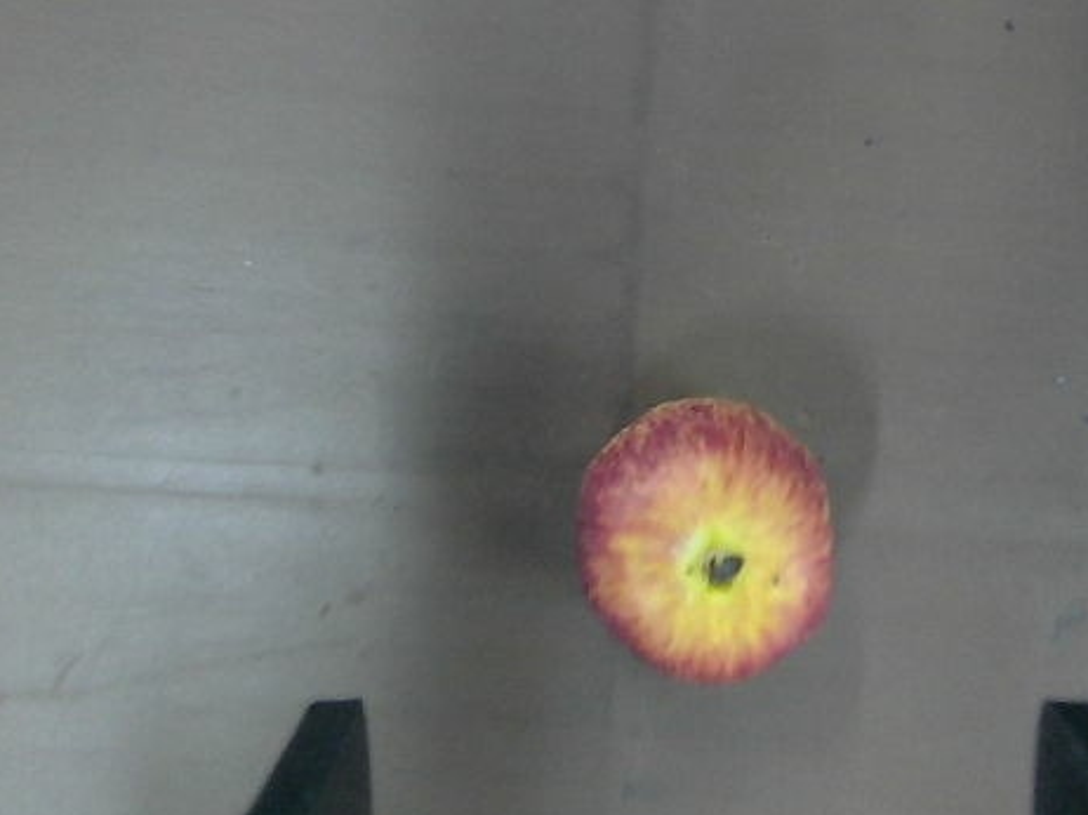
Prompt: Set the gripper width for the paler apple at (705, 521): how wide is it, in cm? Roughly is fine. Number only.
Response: 6

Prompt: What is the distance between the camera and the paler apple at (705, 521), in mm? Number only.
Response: 258

